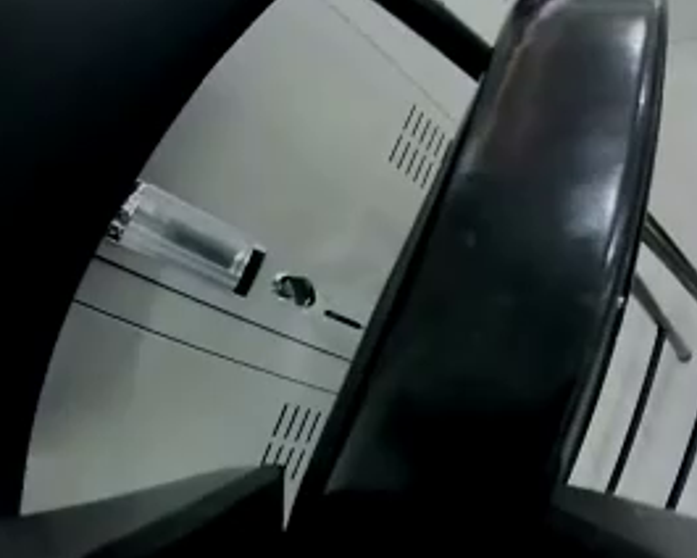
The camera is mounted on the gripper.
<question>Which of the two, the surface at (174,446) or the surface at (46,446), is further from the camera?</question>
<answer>surface at (174,446)</answer>
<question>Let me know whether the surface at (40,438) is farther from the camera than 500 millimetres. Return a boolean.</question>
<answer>False</answer>
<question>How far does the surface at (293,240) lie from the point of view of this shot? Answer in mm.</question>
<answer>300</answer>
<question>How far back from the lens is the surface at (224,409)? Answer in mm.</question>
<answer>284</answer>
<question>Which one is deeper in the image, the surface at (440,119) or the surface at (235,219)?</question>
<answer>surface at (440,119)</answer>
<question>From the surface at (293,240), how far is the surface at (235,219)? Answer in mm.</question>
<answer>47</answer>
